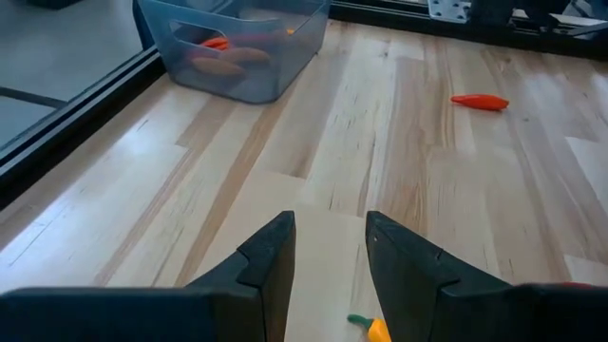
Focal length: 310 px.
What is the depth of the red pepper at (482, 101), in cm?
29.9
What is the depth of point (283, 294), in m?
0.079
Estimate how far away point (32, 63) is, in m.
2.000
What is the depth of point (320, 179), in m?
0.236
